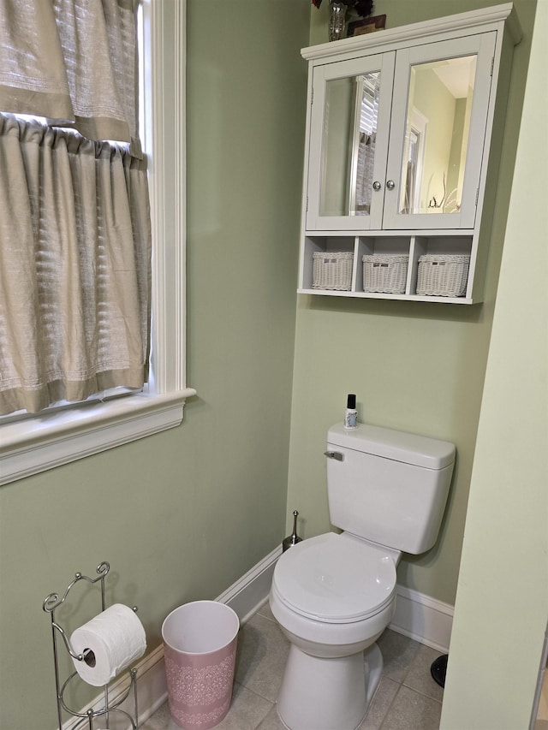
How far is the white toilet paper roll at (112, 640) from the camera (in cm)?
112.3
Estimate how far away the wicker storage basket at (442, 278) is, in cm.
152.2
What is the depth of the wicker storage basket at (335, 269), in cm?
174.6
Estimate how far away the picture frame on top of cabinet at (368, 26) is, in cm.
165.6
